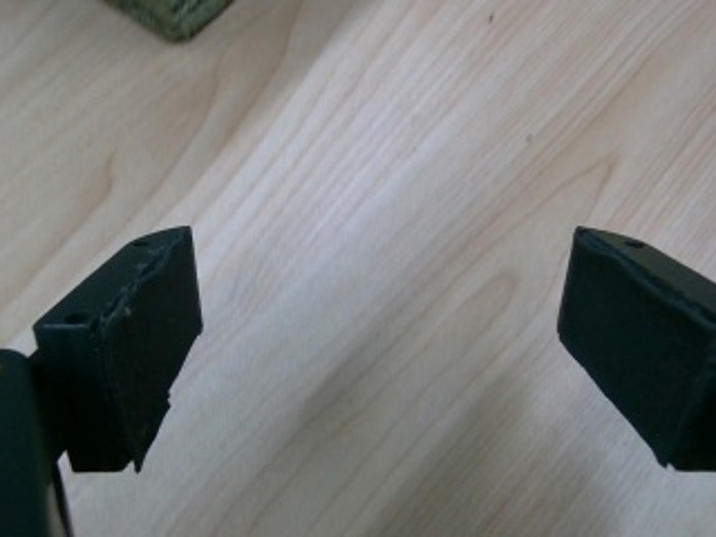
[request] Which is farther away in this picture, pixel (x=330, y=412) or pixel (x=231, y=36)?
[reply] Pixel (x=231, y=36) is deeper.
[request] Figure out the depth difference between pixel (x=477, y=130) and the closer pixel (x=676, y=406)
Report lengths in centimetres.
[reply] My estimate is 8.3 centimetres.
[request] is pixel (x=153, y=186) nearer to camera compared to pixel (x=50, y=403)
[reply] nope
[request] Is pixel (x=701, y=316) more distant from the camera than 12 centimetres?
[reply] nope
